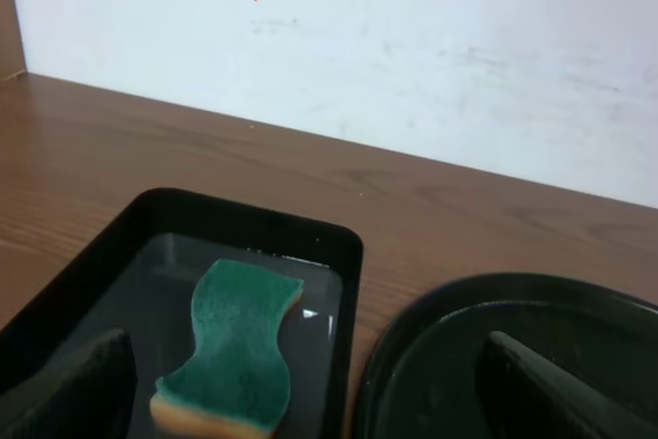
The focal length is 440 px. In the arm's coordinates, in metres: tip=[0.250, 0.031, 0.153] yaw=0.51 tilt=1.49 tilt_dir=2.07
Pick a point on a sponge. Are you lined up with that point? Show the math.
Sponge: at (238, 347)
Spot straight below the gripper: below the image
Offset right in the image: about -0.019 m
Offset up in the image: about 0.113 m
Image right, in the arm's axes = (cos(yaw), sin(yaw)) = (cos(0.51), sin(0.51)) = (0.873, 0.488)
Image up, in the arm's axes = (-sin(yaw), cos(yaw)) = (-0.488, 0.873)
Move = offset right * image right + offset up * image up = -0.019 * (0.873, 0.488) + 0.113 * (-0.488, 0.873) = (-0.072, 0.089) m
Target = tip + move = (0.250, 0.031) + (-0.072, 0.089) = (0.178, 0.120) m
Distance to move = sqrt((-0.072)^2 + 0.089^2) = 0.114 m
Lined up (within 0.02 m)? 0.114 >= 0.02, so no
